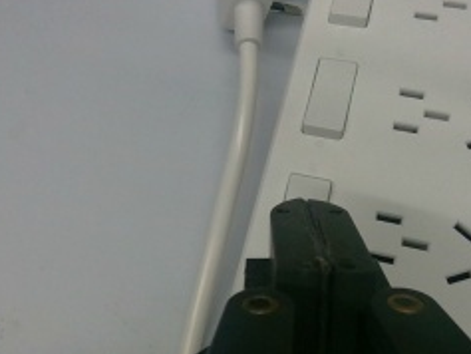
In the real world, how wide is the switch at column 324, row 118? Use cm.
Around 1.3 centimeters, I'd say.
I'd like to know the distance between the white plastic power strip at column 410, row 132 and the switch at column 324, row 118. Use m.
It's about 0.028 meters.
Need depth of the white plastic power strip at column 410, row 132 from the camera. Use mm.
Roughly 140 millimeters.
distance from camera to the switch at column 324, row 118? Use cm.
It's roughly 14.3 centimeters from the lens.
